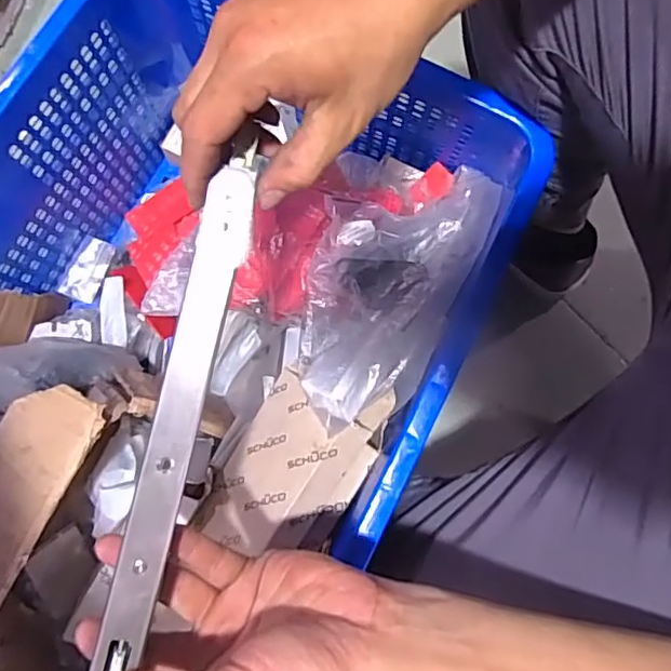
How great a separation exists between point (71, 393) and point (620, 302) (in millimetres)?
640

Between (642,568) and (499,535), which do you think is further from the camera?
(499,535)

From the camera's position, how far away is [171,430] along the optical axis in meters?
0.313

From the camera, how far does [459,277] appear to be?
0.477m

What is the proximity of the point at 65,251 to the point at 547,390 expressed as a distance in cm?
58.2

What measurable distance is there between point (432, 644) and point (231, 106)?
0.906 ft

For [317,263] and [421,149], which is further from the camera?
[421,149]

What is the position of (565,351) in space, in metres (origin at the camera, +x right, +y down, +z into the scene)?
(0.278, 0.013, 0.766)

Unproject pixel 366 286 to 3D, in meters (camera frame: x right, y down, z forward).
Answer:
(0.023, -0.040, 0.468)

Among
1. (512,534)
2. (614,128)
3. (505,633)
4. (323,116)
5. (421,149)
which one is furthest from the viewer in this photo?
(421,149)

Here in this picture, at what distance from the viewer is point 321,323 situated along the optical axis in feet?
1.512

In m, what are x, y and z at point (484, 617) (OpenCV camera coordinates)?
(0.076, 0.141, 0.345)

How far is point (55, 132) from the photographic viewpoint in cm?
52.9

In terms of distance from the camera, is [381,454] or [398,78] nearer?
[398,78]

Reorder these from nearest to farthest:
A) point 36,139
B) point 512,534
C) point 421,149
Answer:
point 512,534, point 36,139, point 421,149

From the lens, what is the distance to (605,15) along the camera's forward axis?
1.084ft

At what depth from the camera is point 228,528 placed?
1.572ft

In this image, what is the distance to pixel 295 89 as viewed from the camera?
25.8cm

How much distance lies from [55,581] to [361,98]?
473 mm

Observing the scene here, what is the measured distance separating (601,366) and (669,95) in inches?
18.01

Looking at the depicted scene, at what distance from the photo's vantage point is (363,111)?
27.7cm

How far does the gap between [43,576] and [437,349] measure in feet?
1.219

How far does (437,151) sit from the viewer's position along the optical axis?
57.1cm
